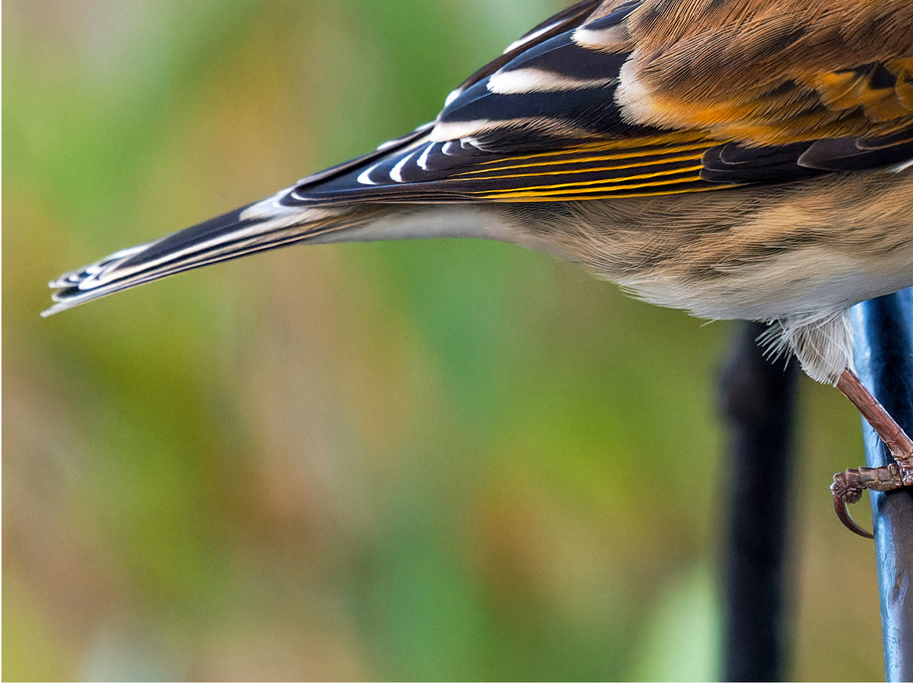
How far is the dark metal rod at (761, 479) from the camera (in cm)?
260.2
